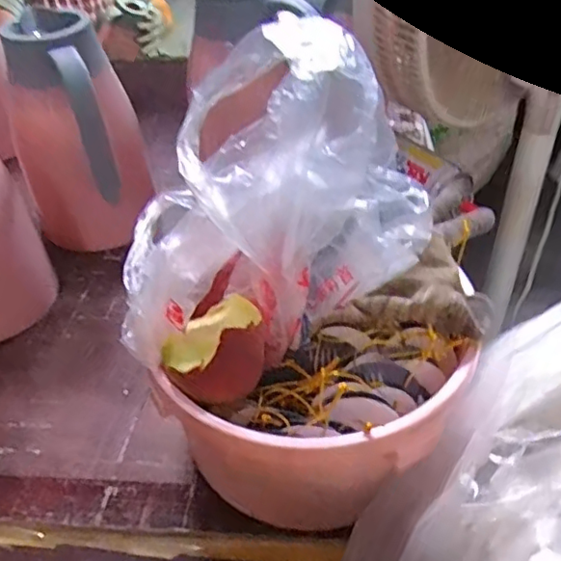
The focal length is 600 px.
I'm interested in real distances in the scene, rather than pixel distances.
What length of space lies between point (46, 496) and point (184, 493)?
4.11 inches

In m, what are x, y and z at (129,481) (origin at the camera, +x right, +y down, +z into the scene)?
(-0.116, 0.155, 0.461)

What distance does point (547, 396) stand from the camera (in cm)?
33.6

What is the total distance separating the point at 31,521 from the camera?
0.440 metres

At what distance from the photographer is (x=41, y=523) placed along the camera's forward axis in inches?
17.24

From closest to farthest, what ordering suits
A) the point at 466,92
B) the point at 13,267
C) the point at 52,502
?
the point at 52,502, the point at 13,267, the point at 466,92

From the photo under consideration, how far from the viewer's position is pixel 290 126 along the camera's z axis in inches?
13.53

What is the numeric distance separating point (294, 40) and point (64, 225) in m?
0.402

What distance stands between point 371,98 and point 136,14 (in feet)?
4.292

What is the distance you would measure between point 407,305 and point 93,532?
0.279m

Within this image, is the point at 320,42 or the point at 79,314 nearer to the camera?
the point at 320,42

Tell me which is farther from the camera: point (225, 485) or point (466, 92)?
point (466, 92)

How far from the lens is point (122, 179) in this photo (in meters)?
0.619

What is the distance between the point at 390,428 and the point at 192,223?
168 millimetres

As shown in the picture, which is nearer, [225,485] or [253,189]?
[253,189]

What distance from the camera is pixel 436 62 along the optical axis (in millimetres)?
632

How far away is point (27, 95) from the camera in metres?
0.591

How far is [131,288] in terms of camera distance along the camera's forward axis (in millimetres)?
382

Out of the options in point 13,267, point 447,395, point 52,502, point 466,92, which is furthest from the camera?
point 466,92

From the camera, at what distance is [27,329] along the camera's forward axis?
59.1 centimetres

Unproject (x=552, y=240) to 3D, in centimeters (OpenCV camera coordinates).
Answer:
(87.2, -12.8, 191.7)

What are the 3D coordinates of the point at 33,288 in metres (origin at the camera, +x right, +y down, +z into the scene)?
(-0.237, 0.008, 0.577)

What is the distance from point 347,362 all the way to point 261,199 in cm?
11.4
